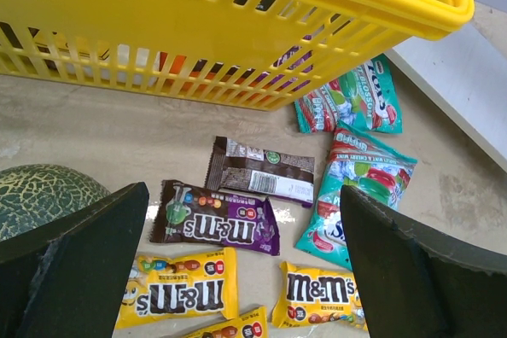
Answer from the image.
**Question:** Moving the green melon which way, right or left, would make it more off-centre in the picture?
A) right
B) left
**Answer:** B)

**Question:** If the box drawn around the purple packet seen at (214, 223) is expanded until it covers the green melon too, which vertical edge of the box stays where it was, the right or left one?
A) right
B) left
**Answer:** A)

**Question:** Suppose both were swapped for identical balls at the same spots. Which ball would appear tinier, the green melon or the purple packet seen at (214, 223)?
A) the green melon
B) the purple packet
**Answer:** B)

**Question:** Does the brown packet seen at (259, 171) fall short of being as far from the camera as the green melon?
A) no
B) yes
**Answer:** A)

